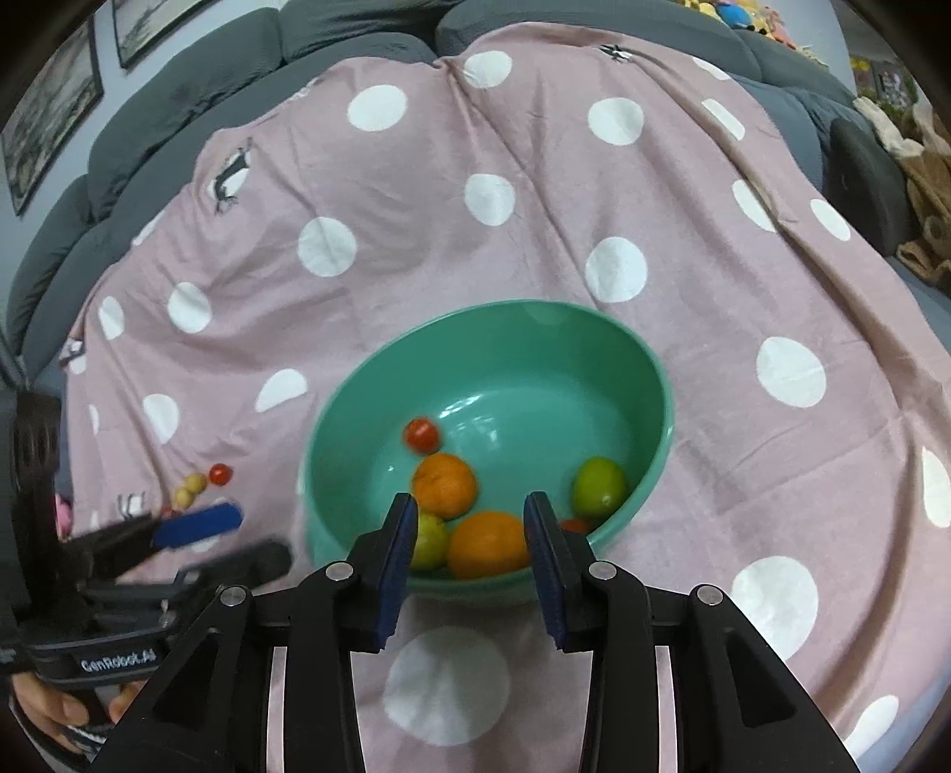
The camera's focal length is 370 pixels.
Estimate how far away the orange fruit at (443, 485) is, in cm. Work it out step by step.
Real span: about 4.2 cm
Opposite edges: (414, 473), (475, 498)
Apparent span = sqrt((475 - 414)^2 + (498 - 473)^2) = 66 px
Distance from the camera = focal length * real span / apparent span = 370 * 4.2 / 66 = 23.5 cm
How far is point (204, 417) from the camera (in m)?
0.367
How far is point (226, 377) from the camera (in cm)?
39.6
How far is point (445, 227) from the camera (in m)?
0.383
